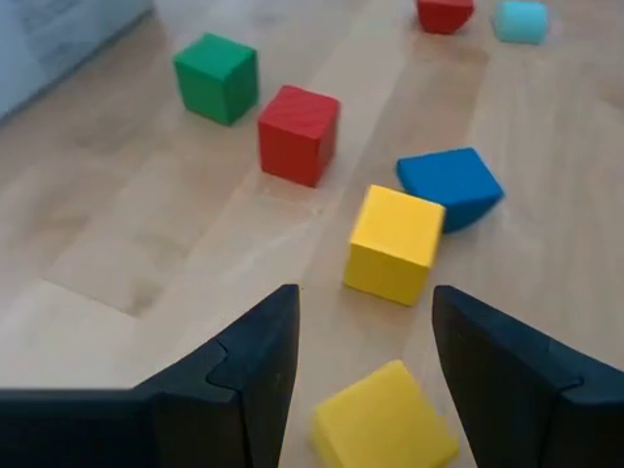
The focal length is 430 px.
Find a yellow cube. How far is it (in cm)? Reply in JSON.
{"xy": [396, 232], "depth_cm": 15.3}
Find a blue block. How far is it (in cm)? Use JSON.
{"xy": [446, 177], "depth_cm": 18.2}
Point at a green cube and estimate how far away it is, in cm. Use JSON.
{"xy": [215, 63], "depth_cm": 20.5}
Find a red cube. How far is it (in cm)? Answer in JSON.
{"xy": [298, 119], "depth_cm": 18.5}
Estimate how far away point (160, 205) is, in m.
0.190
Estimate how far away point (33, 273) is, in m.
0.165
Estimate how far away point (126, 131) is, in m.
0.216
